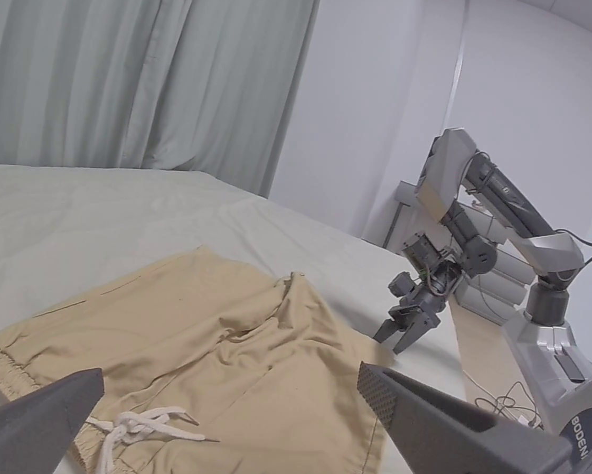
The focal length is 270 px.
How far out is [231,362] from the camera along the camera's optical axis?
0.312 metres

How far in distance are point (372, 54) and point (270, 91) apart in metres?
0.860

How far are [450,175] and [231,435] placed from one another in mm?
480

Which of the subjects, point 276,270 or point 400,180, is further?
point 400,180

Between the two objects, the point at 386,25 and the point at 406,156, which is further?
the point at 406,156

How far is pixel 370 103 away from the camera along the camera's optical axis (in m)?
2.014

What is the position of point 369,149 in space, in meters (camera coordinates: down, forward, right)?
(-0.666, 2.107, 0.586)

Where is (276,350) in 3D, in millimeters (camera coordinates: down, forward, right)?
(156, 363, -22)

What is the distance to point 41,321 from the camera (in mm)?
214

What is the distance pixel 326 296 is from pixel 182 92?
1.282 metres

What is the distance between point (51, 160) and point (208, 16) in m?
1.083

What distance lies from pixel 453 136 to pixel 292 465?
1.658 ft

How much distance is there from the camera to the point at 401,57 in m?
1.857

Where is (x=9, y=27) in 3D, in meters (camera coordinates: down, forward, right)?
(-0.741, 0.440, -0.911)

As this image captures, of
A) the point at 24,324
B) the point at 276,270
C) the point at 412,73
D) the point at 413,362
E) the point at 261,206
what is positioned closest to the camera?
the point at 24,324

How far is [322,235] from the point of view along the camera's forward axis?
109.5 cm

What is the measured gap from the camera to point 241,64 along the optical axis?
1.540m

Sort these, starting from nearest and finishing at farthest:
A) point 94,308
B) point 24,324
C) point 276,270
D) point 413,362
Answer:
1. point 24,324
2. point 94,308
3. point 413,362
4. point 276,270

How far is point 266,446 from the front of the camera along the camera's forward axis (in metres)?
0.224

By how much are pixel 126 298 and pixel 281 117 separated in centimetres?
215.6

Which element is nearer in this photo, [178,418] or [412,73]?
[178,418]

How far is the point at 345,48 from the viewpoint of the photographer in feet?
6.394

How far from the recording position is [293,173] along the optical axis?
229.7 cm
